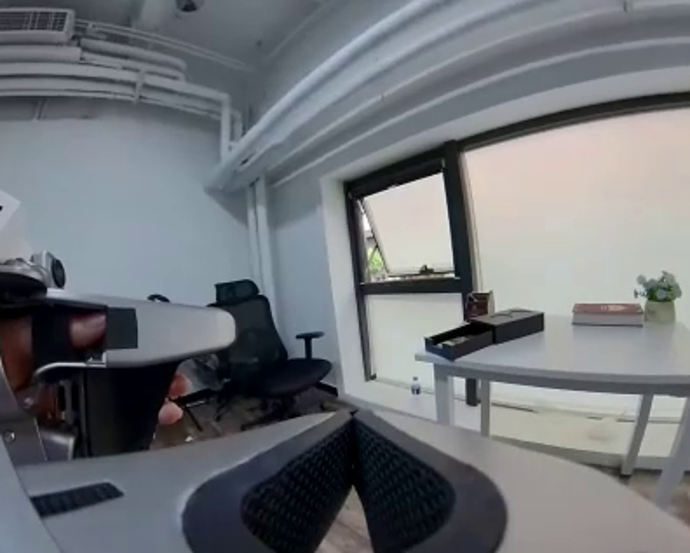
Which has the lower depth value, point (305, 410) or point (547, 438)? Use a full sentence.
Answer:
From the camera's viewpoint, the closer of point (305, 410) and point (547, 438) is point (547, 438).
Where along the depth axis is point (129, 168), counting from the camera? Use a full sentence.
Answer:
In this image, the depth of point (129, 168) is roughly 1.847 metres.
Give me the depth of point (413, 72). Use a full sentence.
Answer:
Along the camera's viewing axis, point (413, 72) is 1.157 metres out.
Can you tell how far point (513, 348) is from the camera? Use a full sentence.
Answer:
From the viewpoint of this photo, point (513, 348) is 0.720 metres away.
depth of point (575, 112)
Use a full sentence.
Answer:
Point (575, 112) is at a depth of 0.961 metres.
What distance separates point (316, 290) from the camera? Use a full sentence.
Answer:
Point (316, 290) lies at roughly 2.069 metres from the camera.
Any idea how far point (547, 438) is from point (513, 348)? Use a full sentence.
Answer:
The vector from point (547, 438) to point (513, 348) has a length of 0.867 metres.
